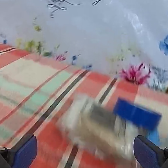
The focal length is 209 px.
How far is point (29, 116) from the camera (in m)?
0.205
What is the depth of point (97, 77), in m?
0.328
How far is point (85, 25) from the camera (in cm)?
34.2
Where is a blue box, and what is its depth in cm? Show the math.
Position in the image: (138, 115)
Opposite edges: (114, 106), (158, 124)
Apparent span = √((158 - 114)² + (124 - 106)²) = 48 px
Real span ≈ 5.2 cm
Distance = focal length · real span / apparent span = 209 · 5.2 / 48 = 22.6 cm
